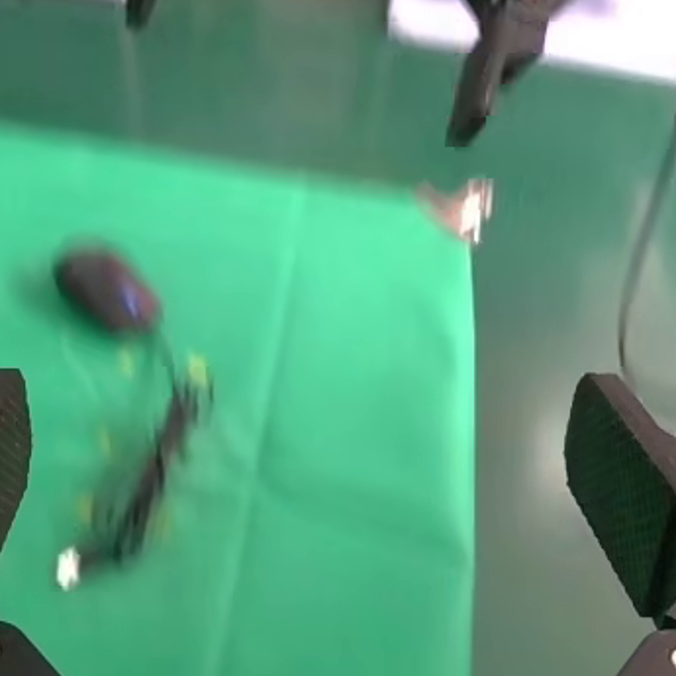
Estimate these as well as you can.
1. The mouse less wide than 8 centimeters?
Yep.
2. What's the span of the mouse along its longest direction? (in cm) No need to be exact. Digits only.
9
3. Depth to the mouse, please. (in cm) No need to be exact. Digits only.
66
